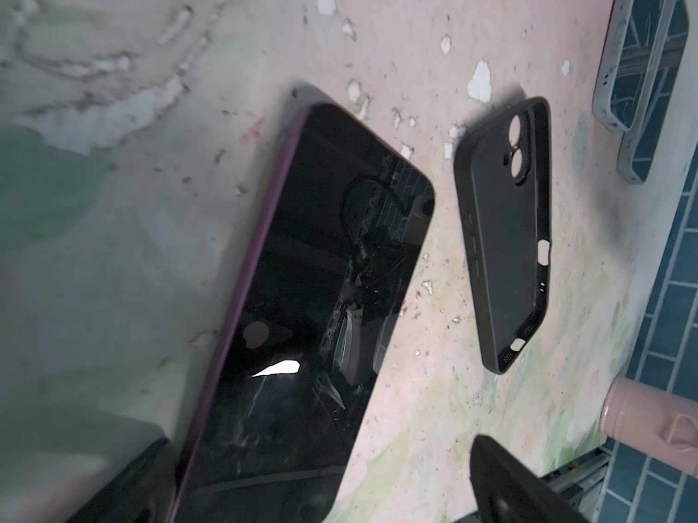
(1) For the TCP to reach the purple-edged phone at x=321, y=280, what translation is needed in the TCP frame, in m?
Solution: right 0.00, then up 0.04, then forward 0.03
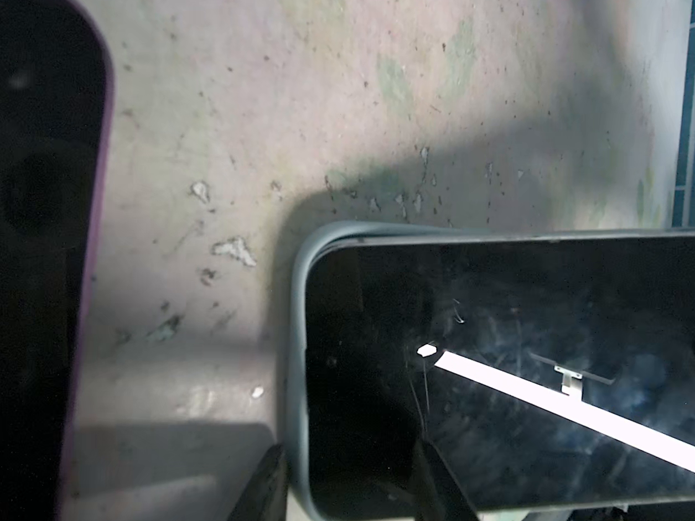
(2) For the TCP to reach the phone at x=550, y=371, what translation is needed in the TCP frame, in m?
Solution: right 0.05, then up 0.02, then forward 0.01
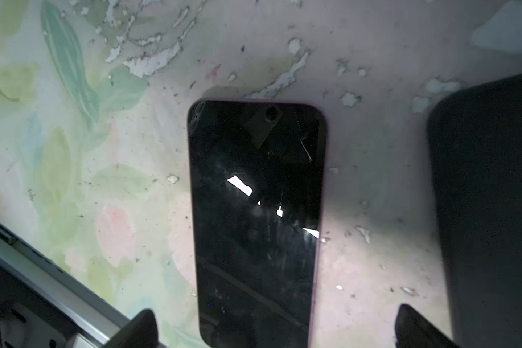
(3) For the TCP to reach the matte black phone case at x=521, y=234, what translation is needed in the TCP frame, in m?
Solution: right 0.11, then up 0.02, then forward 0.03
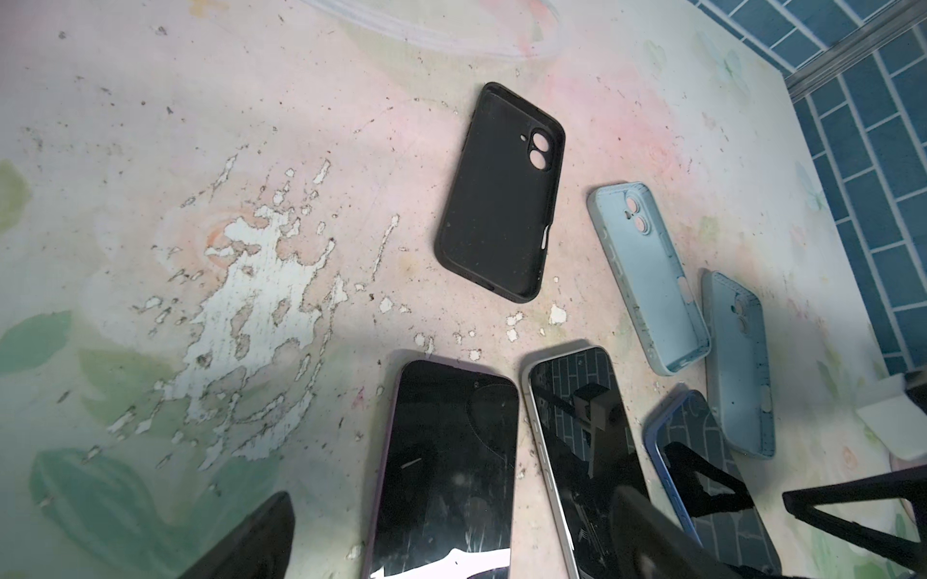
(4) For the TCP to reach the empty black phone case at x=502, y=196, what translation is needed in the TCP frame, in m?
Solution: right 0.04, then up 0.06, then forward 0.17
